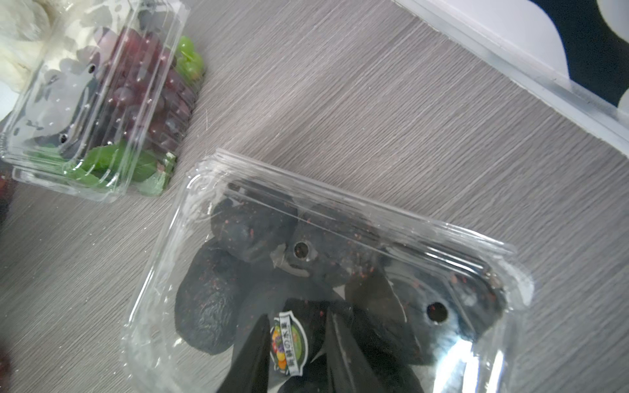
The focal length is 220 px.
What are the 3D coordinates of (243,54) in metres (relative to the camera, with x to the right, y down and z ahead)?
(-0.073, -0.164, 0.268)

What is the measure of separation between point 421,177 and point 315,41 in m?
0.181

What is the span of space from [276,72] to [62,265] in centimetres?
34.1

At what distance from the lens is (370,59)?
0.223 meters

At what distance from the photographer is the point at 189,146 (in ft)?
0.841

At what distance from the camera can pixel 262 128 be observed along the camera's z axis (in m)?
0.238

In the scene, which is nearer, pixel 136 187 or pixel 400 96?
pixel 400 96

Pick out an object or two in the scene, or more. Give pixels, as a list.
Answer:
- round label (288, 343)
- avocado box (327, 272)

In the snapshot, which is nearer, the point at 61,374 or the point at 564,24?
the point at 564,24

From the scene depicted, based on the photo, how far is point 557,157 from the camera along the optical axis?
16.5 cm

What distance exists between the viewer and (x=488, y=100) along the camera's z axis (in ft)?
0.612

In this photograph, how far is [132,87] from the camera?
19.7 centimetres

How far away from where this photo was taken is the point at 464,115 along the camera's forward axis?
18.9cm

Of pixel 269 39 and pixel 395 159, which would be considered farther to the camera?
pixel 269 39

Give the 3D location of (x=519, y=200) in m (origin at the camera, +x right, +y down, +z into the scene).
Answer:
(0.163, 0.001, 0.165)

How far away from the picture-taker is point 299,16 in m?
0.258

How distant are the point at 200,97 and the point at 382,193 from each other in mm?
238

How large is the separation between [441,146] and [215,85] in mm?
254
